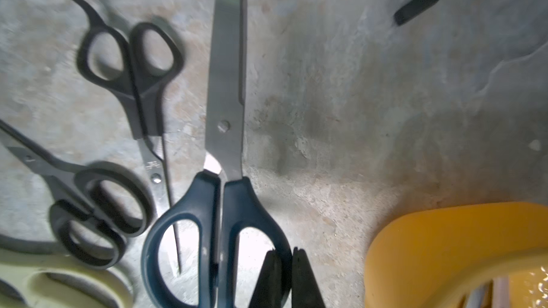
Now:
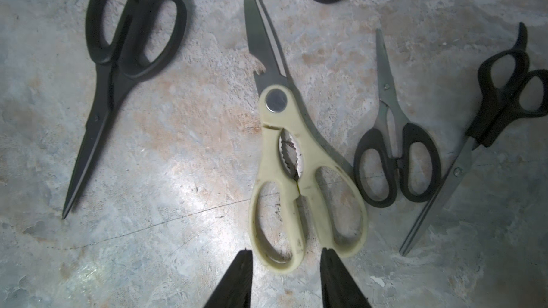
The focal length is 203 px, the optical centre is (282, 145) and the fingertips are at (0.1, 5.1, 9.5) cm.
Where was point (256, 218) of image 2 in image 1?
out of view
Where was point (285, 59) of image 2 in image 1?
out of view
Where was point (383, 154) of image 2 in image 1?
[83, 217]
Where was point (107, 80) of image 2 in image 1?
out of view
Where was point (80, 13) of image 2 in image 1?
out of view
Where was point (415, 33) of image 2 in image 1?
[14, 82]
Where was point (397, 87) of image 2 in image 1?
[47, 146]
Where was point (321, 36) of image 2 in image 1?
out of view
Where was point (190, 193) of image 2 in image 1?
out of view
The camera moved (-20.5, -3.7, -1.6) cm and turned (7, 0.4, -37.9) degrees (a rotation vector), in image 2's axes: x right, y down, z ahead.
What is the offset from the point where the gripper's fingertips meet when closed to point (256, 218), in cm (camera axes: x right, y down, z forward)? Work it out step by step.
In image 1: out of view, so can't triangulate
Estimated depth ≈ 15.2 cm
Right of the camera ≈ -2.0 cm
Down from the camera ≈ 5.1 cm
From the fingertips = (right, down, depth) - fingertips = (-2.0, 5.1, 15.2) - (0.1, 5.1, 9.5) = (-2.1, 0.0, 5.7) cm
If I closed now, would that point be between the fingertips? no
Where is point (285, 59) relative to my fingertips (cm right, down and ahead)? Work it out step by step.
In image 1: out of view, so can't triangulate
Estimated depth ≈ 14.7 cm
Right of the camera ≈ 0.2 cm
Down from the camera ≈ -5.8 cm
From the fingertips = (right, down, depth) - fingertips = (0.2, -5.8, 14.7) - (0.1, 5.1, 9.5) = (0.1, -10.9, 5.2) cm
If I closed now, would that point be between the fingertips? no
